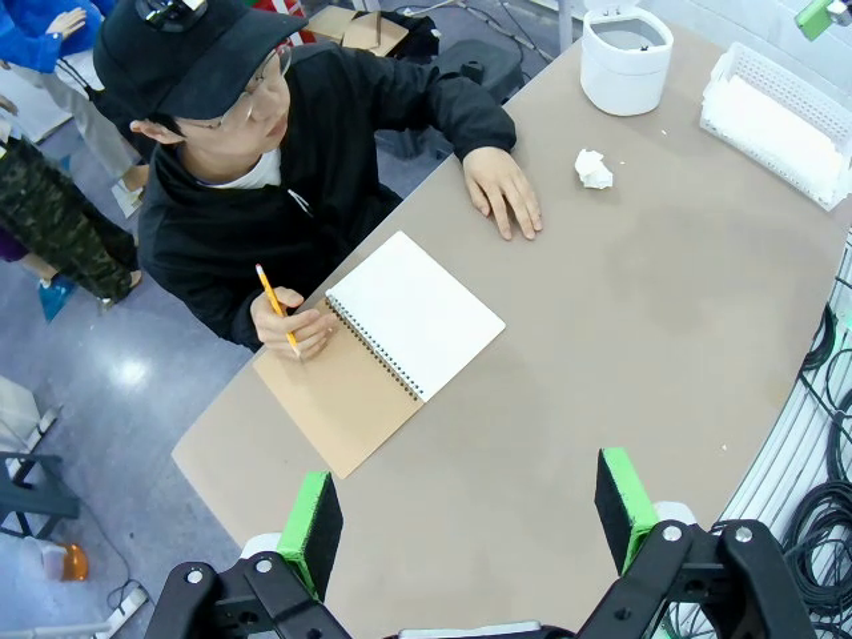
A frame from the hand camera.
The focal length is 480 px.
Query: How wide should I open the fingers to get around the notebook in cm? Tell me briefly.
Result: Somewhere near 27.9 cm.
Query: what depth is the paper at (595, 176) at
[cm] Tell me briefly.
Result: Estimated at 63.4 cm.
